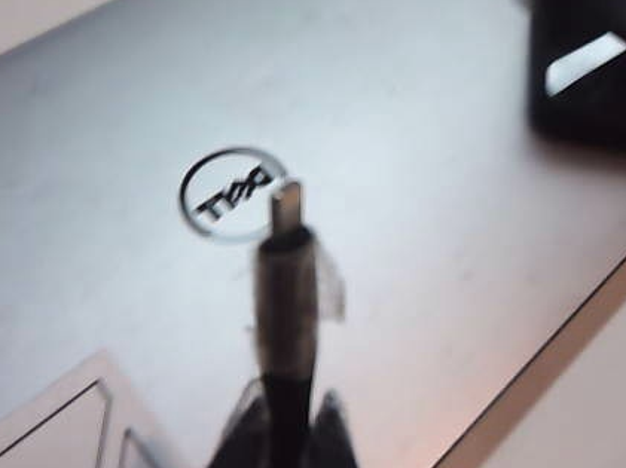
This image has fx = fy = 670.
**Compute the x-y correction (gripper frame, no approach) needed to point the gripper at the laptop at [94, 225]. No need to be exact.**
You'd move 83 mm left and 57 mm down.

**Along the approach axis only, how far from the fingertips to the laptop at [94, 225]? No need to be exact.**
Approximately 128 mm.

